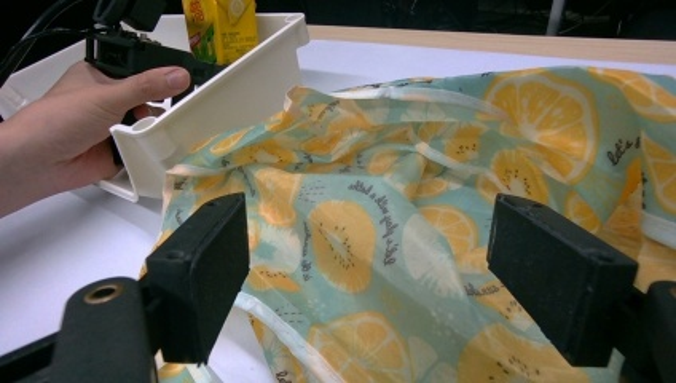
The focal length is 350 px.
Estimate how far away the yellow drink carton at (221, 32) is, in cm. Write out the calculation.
Physical size ≈ 6.3 cm
Edge pixels: (188, 32), (257, 32)
Size in pixels = 257 - 188 = 69 px
Distance from the camera = focal length · physical size / size in pixels = 350 · 6.3 / 69 = 32.0 cm
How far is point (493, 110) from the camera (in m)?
0.168
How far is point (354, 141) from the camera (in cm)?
26.1
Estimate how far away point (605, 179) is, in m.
0.144
